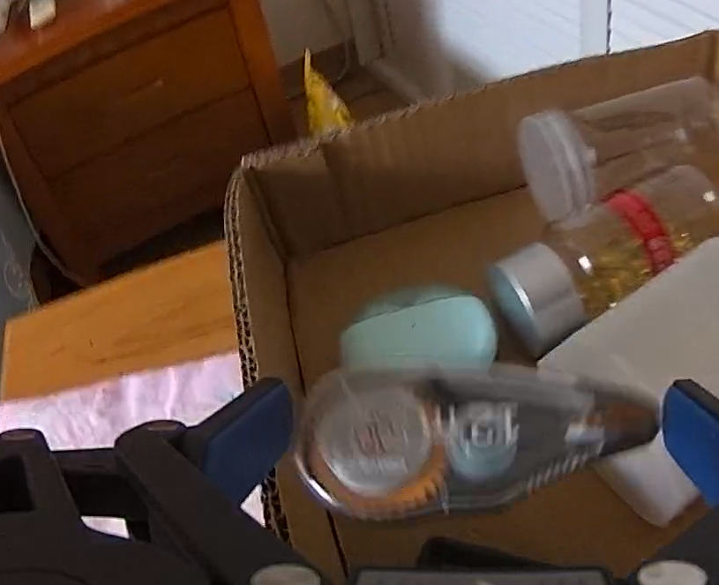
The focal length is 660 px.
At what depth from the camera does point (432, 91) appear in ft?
4.359

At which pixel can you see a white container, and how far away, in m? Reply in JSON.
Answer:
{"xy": [699, 347], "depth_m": 0.181}

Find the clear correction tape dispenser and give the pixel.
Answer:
[460, 439]

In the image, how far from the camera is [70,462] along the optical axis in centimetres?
9.3

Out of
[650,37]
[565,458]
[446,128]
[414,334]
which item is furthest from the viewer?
[650,37]

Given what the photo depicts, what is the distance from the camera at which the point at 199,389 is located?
0.951ft

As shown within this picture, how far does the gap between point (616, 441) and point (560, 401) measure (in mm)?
16

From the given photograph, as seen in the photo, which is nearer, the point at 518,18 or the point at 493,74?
the point at 518,18

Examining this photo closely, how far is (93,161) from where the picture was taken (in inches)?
38.50

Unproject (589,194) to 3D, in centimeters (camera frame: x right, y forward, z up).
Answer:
(9.3, 25.4, 3.9)

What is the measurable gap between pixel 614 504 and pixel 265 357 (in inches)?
4.93

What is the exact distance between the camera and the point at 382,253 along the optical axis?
1.004 ft

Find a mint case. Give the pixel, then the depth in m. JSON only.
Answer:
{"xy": [421, 333], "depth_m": 0.240}

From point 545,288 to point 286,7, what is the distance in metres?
1.311

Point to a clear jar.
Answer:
[619,148]

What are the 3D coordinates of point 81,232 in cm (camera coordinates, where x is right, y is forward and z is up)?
(-47.7, 105.0, 9.1)

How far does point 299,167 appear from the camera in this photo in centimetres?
28.0

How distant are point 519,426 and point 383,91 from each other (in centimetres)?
139.7

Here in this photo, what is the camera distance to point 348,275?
301 mm

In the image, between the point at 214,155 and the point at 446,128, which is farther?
the point at 214,155

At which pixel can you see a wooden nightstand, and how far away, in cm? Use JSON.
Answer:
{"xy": [134, 100], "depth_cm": 94.0}

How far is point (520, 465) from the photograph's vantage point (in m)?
0.135

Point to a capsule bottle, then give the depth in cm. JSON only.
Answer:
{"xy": [602, 250], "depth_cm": 22.1}
